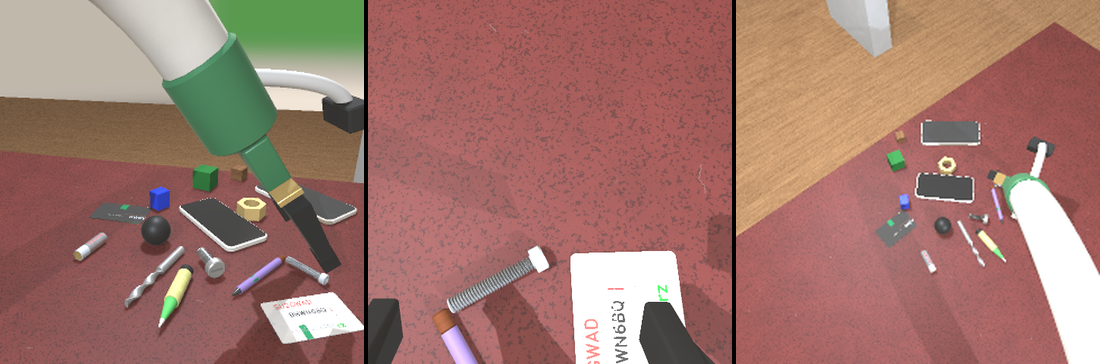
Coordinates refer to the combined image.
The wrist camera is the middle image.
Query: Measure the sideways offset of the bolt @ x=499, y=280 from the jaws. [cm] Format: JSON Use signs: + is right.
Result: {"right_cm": -1.2}
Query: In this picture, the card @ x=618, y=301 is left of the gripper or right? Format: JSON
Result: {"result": "right"}
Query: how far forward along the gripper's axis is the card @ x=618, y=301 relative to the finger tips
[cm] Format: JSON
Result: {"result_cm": 4.6}
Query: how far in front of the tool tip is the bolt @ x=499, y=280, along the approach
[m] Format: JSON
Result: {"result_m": 0.049}
